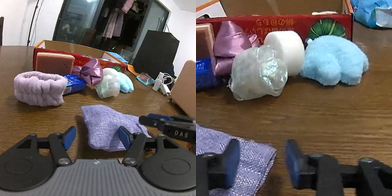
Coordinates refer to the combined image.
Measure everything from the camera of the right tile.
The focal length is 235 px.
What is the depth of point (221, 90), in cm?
30.4
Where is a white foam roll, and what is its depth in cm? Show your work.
Position in the image: (286, 48)
Edges: (273, 31), (302, 65)
Apparent size = sqrt((302 - 273)^2 + (65 - 31)^2) = 45 px
Actual size ≈ 5.5 cm
Depth = focal length * actual size / apparent size = 235 * 5.5 / 45 = 28.7 cm
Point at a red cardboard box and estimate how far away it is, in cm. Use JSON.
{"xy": [285, 20], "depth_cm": 34.5}
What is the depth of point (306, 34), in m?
0.344
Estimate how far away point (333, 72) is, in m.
0.274
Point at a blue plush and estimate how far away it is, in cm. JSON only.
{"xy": [335, 61], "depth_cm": 28.4}
